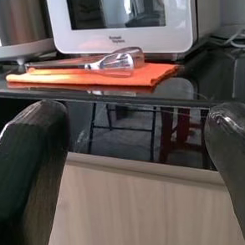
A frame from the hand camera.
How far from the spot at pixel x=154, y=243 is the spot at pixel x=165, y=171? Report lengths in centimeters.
12.9 centimeters.
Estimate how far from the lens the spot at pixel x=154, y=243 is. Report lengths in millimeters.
530 millimeters.
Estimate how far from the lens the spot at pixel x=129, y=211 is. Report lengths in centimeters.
52.8 centimeters.
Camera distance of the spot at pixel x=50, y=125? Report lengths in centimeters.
7.9 centimeters.
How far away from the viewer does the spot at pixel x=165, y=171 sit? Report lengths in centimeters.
47.8 centimeters.
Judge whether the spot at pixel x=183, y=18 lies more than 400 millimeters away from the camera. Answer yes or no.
Yes.
